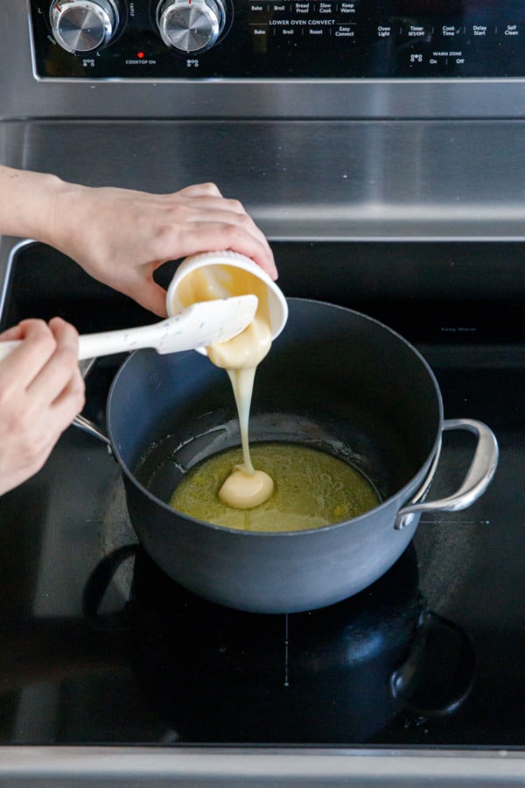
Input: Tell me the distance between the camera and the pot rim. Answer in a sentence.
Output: The distance between the lens and the pot rim is 86.1 centimeters.
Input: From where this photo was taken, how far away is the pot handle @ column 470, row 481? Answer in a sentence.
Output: The pot handle @ column 470, row 481 has a depth from the camera of 91.7 centimeters.
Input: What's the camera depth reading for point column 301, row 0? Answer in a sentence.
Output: The distance from the camera to point column 301, row 0 is 106.5 centimeters.
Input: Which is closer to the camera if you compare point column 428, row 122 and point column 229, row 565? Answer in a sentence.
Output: Measured from the camera, the closer of point column 428, row 122 and point column 229, row 565 is point column 229, row 565.
